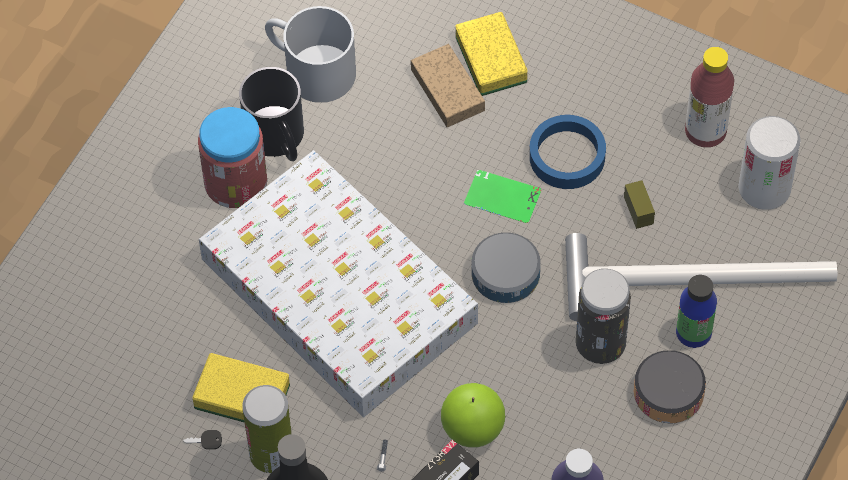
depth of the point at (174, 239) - 3.59 m
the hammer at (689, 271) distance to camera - 3.53 m
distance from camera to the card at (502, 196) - 3.61 m
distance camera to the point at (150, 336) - 3.52 m
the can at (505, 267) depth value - 3.52 m
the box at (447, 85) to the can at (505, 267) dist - 0.28 m
